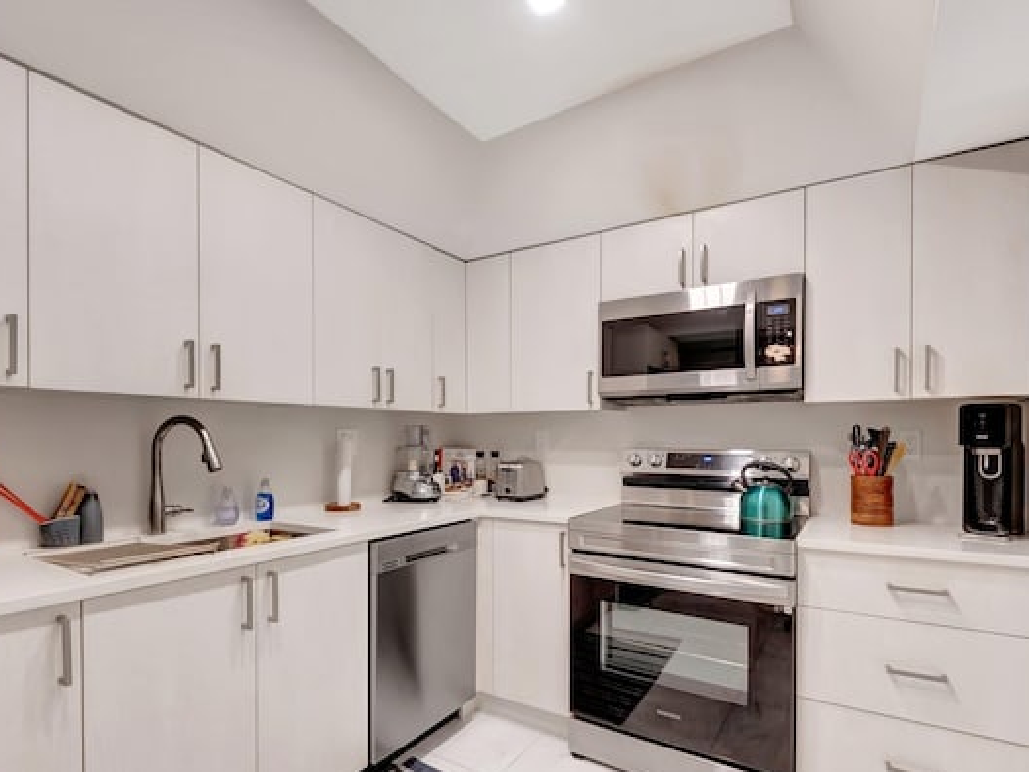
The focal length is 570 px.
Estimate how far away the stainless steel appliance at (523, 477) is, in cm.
271.3
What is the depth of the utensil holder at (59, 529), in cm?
166.4
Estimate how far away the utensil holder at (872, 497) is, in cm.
198.2
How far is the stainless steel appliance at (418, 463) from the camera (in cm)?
287.5
